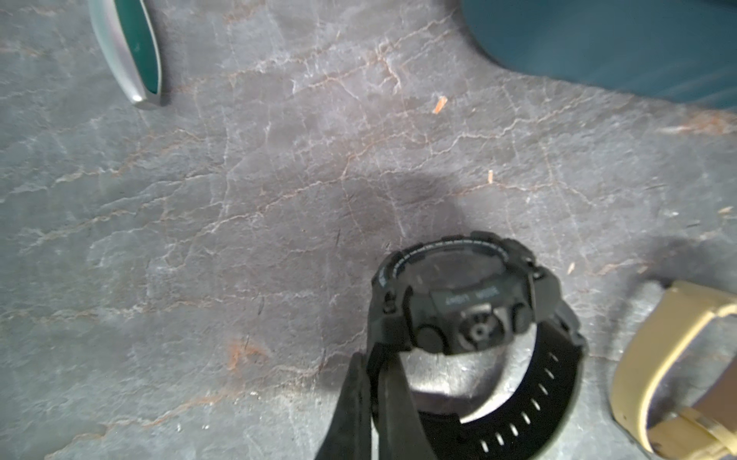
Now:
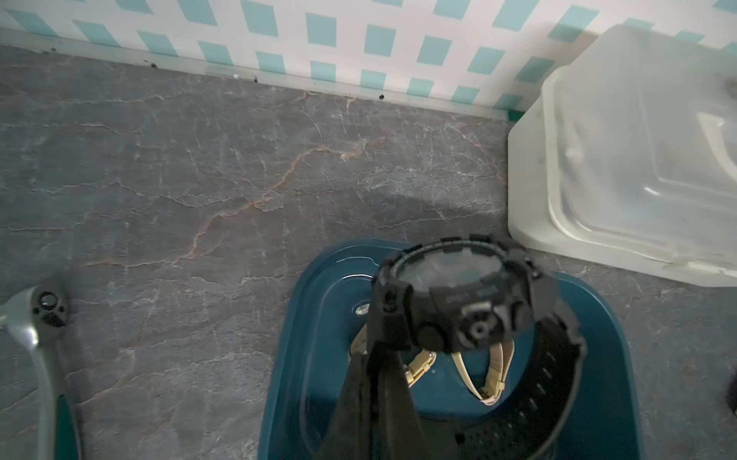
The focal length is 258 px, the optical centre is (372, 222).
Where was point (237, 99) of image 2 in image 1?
out of view
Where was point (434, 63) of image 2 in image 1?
out of view
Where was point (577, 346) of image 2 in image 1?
on the gripper
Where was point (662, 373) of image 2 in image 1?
out of view
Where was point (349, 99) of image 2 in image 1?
out of view
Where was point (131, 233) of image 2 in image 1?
out of view
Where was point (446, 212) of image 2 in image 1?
out of view
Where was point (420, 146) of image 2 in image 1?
out of view
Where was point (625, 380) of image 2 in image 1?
out of view
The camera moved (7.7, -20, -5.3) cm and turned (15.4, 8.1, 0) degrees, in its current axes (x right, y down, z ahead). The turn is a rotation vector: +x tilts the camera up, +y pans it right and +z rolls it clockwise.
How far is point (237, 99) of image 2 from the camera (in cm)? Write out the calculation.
In image 1: out of view, so can't triangulate
Depth ~ 26.9 cm
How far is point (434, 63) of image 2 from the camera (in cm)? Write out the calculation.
In image 1: out of view, so can't triangulate
Depth ~ 29.3 cm
